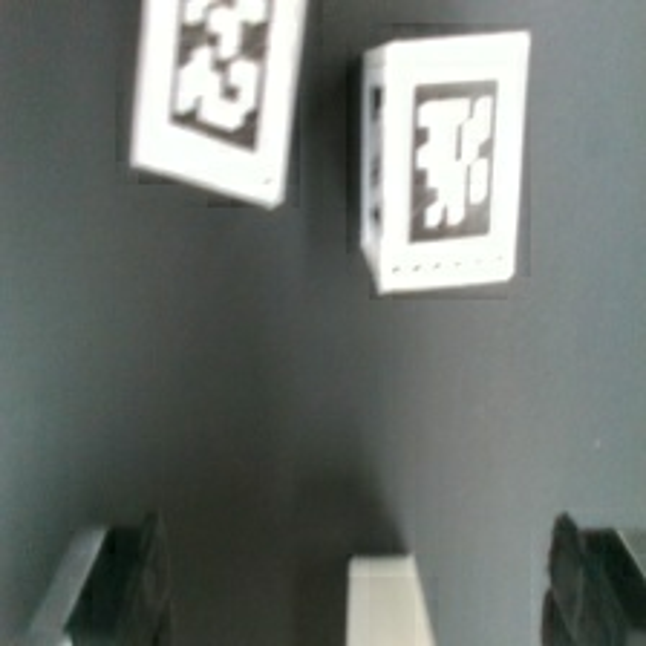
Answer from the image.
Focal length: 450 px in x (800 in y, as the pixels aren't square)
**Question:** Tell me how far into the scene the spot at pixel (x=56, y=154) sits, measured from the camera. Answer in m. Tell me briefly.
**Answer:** Approximately 0.125 meters.

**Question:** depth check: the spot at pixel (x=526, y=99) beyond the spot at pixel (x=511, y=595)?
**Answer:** No.

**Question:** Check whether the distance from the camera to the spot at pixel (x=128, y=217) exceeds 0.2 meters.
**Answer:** No.

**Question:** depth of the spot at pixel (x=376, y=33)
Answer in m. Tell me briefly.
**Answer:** The camera is 0.127 meters from the spot at pixel (x=376, y=33).

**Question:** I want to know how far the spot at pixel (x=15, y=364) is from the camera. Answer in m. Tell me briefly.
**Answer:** The depth is 0.133 meters.

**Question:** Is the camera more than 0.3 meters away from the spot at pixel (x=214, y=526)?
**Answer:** No.

